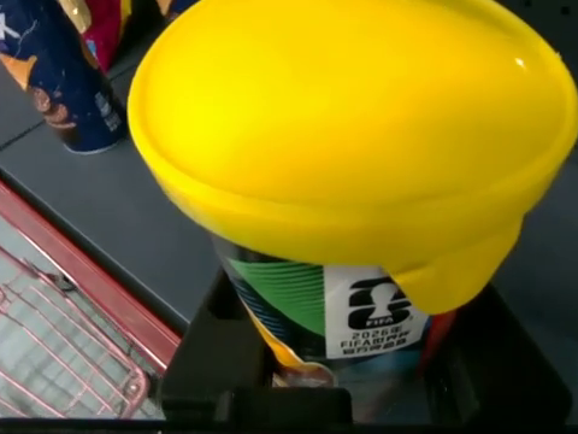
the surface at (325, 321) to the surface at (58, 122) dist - 37 cm
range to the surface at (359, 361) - 7 cm
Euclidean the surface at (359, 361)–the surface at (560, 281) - 25 cm
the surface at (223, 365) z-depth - 8 cm
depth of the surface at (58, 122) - 35 cm
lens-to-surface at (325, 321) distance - 6 cm
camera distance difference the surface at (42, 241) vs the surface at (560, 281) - 9 cm
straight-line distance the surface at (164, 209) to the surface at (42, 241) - 11 cm
